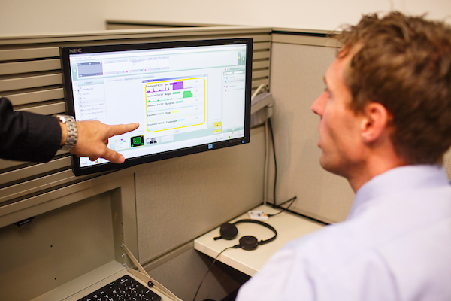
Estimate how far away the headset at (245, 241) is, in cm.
123.9
